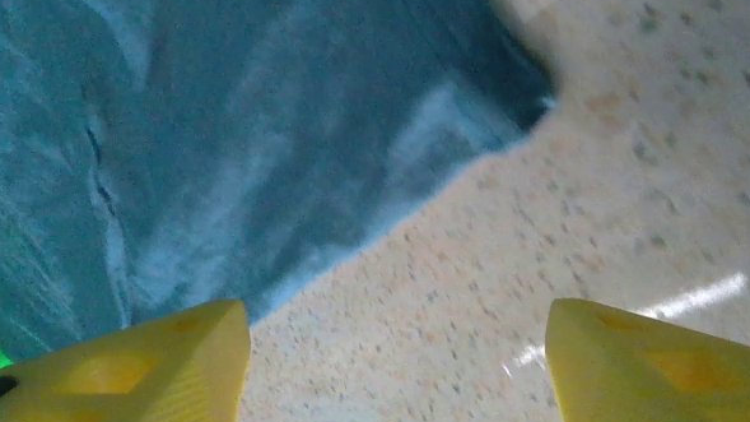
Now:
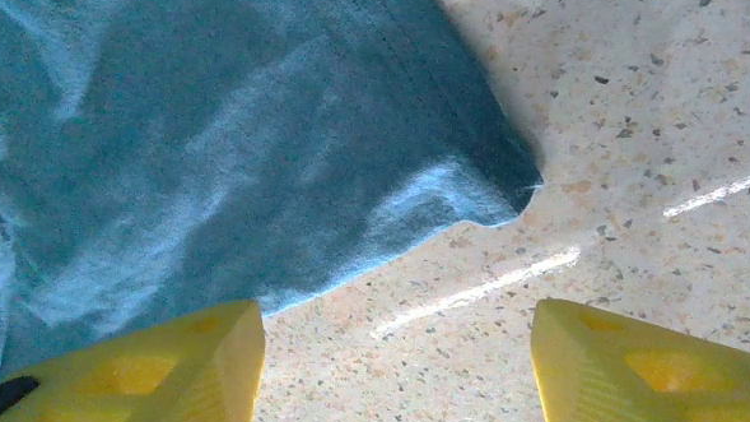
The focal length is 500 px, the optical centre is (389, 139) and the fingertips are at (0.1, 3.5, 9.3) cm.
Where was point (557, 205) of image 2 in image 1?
[583, 127]
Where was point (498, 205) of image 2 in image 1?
[502, 124]
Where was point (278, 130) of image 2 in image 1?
[297, 83]
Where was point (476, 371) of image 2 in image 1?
[527, 334]
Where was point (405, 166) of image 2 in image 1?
[410, 98]
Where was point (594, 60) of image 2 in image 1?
out of view
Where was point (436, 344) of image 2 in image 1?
[481, 303]
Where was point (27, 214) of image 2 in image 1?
[124, 191]
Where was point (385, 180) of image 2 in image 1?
[394, 117]
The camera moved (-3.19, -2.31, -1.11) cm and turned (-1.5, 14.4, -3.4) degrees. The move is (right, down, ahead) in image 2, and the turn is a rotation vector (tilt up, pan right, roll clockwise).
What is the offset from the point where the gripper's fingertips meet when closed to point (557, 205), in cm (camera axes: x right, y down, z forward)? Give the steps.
Same point in image 1: (583, 127)
Lens distortion: small
Corrected for the turn = (583, 127) rotated by (1.5, -14.4, 3.4) degrees = (450, 122)
Parallax in x = 450 − 557 = -107 px
Pixels from centre = 450 − 389 = 61 px
Depth = (focal length × move right − pixels from centre × move ahead) ÷ parallax = (500 × (-3.19) − 61 × (-1.11)) ÷ (-107) = (-1595 − (-67.71)) ÷ (-107) = -1527.29 ÷ (-107) = 14.3 cm
Right of the camera = (x − centre x) × depth ÷ focal length = (557 − 389) × 14.3 ÷ 500 = 4.8 cm
Down from the camera = (y − centre y) × depth ÷ focal length = (205 − 139) × 14.3 ÷ 500 = 1.9 cm
From the fingertips = (right, down, depth) − fingertips = (4.8, 1.9, 14.3) − (0.1, 3.5, 9.3) = (4.7, -1.6, 5.0) cm
Between the fingers? no
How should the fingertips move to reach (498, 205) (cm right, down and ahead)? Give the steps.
Same point in image 1: (502, 124)
Lens distortion: small
Corrected for the turn = (502, 124) rotated by (1.5, -14.4, 3.4) degrees = (376, 114)
Parallax in x = 376 − 498 = -122 px
Pixels from centre = 376 − 389 = -13 px
Depth = (focal length × move right − pixels from centre × move ahead) ÷ parallax = (500 × (-3.19) − (-13) × (-1.11)) ÷ (-122) = (-1595 − 14.43) ÷ (-122) = -1609.43 ÷ (-122) = 13.2 cm
Right of the camera = (x − centre x) × depth ÷ focal length = (498 − 389) × 13.2 ÷ 500 = 2.9 cm
Down from the camera = (y − centre y) × depth ÷ focal length = (205 − 139) × 13.2 ÷ 500 = 1.7 cm
From the fingertips = (right, down, depth) − fingertips = (2.9, 1.7, 13.2) − (0.1, 3.5, 9.3) = (2.8, -1.8, 3.9) cm
Between the fingers? no
